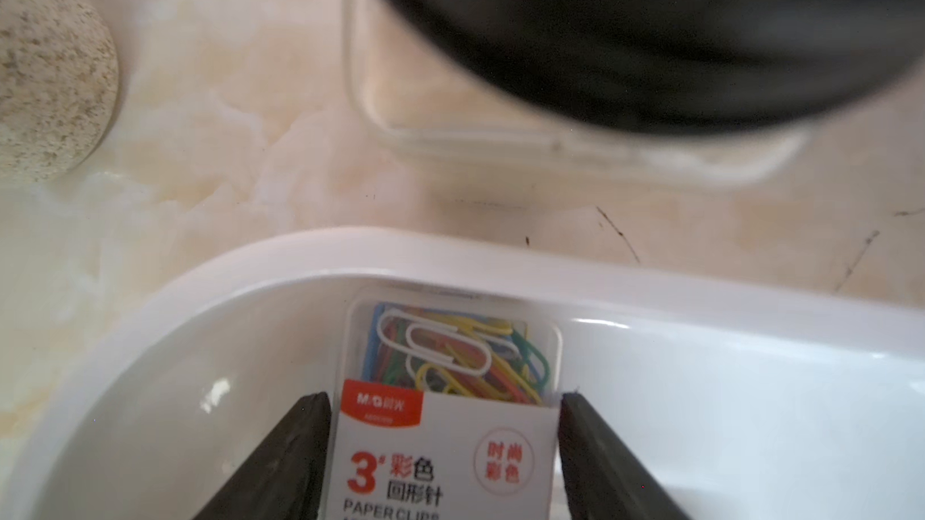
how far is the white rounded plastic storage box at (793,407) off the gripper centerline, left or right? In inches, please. right 3.7
